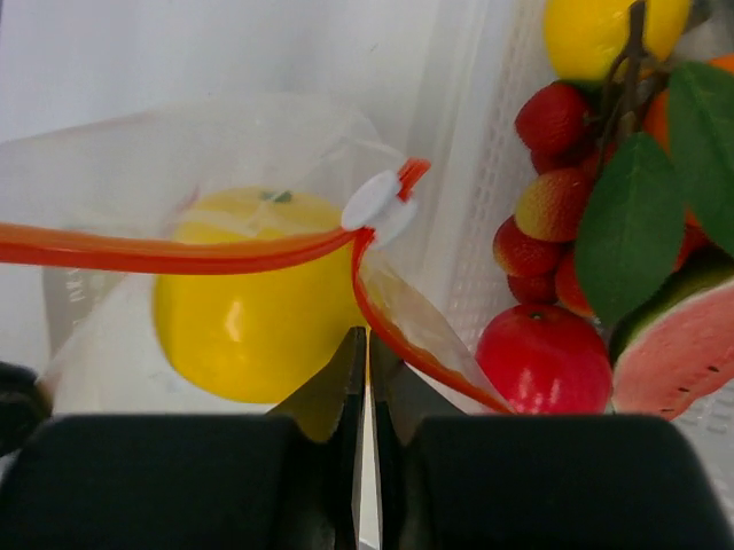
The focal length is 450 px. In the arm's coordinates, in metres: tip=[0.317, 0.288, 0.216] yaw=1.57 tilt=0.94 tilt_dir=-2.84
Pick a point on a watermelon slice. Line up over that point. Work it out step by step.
Watermelon slice: at (671, 350)
Going straight down, the gripper lands at: (437, 317)
Offset right in the image ≈ 0.116 m
Offset up in the image ≈ -0.019 m
Image right, in the arm's axes = (cos(yaw), sin(yaw)) = (cos(1.57), sin(1.57)) = (0.001, 1.000)
Image up, in the arm's axes = (-sin(yaw), cos(yaw)) = (-1.000, 0.001)
Move = offset right * image right + offset up * image up = 0.116 * (0.001, 1.000) + (-0.019) * (-1.000, 0.001) = (0.019, 0.116) m
Target = tip + move = (0.317, 0.288) + (0.019, 0.116) = (0.336, 0.404) m
Distance to move = sqrt(0.019^2 + 0.116^2) = 0.118 m
Lined up before moving (within 0.02 m)? 0.118 >= 0.02, so no
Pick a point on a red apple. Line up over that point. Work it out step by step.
Red apple: at (544, 358)
Going straight down, the gripper lands at: (437, 317)
Offset right in the image ≈ 0.052 m
Offset up in the image ≈ -0.023 m
Image right, in the arm's axes = (cos(yaw), sin(yaw)) = (cos(1.57), sin(1.57)) = (0.001, 1.000)
Image up, in the arm's axes = (-sin(yaw), cos(yaw)) = (-1.000, 0.001)
Move = offset right * image right + offset up * image up = 0.052 * (0.001, 1.000) + (-0.023) * (-1.000, 0.001) = (0.023, 0.052) m
Target = tip + move = (0.317, 0.288) + (0.023, 0.052) = (0.340, 0.340) m
Distance to move = sqrt(0.023^2 + 0.052^2) = 0.057 m
Lined up before moving (within 0.02 m)? 0.057 >= 0.02, so no
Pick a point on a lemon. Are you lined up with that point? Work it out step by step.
Lemon: at (585, 31)
Going straight down, the gripper lands at: (437, 317)
Offset right in the image ≈ 0.074 m
Offset up in the image ≈ 0.135 m
Image right, in the arm's axes = (cos(yaw), sin(yaw)) = (cos(1.57), sin(1.57)) = (0.001, 1.000)
Image up, in the arm's axes = (-sin(yaw), cos(yaw)) = (-1.000, 0.001)
Move = offset right * image right + offset up * image up = 0.074 * (0.001, 1.000) + 0.135 * (-1.000, 0.001) = (-0.135, 0.074) m
Target = tip + move = (0.317, 0.288) + (-0.135, 0.074) = (0.182, 0.362) m
Distance to move = sqrt((-0.135)^2 + 0.074^2) = 0.154 m
Lined up (within 0.02 m)? 0.154 >= 0.02, so no
